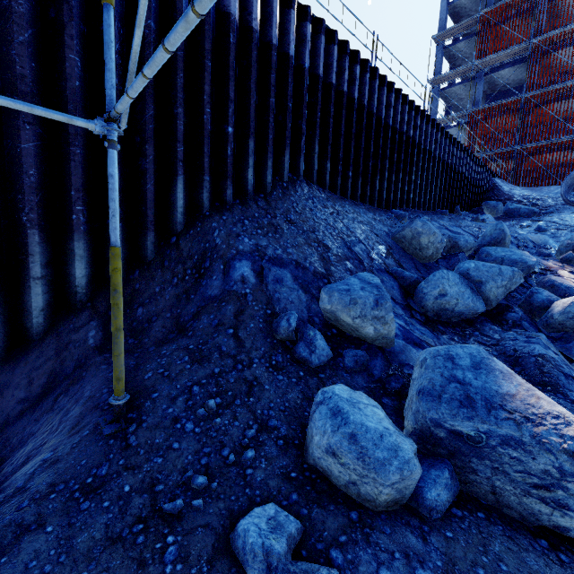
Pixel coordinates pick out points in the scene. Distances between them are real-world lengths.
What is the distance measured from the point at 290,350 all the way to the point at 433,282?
3236 mm

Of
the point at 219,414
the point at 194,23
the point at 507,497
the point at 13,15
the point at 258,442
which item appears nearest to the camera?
the point at 194,23

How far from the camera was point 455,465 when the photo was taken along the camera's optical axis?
7.22 feet

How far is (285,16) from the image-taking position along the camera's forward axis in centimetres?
622

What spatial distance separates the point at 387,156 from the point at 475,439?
31.0 ft

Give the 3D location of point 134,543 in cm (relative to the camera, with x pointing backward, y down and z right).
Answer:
(-189, 169, -100)

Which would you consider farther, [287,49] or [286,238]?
[287,49]

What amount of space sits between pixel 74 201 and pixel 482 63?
35.2 m

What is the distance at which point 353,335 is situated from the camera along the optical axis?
4.23 m

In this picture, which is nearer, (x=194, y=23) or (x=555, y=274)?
(x=194, y=23)

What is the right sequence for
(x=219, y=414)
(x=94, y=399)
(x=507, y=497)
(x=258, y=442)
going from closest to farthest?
(x=507, y=497) → (x=258, y=442) → (x=219, y=414) → (x=94, y=399)

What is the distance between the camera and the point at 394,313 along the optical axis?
5.00 m

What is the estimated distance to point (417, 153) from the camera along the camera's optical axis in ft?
36.4

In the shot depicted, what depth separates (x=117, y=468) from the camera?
95.0 inches

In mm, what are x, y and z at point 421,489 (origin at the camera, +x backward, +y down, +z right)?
(-2068, 1458, 966)

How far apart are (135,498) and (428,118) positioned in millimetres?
13943

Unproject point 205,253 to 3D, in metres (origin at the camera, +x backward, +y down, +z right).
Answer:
(-4.99, -0.59, -1.41)

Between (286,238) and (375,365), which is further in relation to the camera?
(286,238)

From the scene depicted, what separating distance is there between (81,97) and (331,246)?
181 inches

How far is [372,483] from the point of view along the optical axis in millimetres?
1913

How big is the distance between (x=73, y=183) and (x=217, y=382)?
11.5 feet

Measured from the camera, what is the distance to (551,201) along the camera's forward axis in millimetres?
16281

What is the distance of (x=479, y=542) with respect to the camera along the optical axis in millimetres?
1849
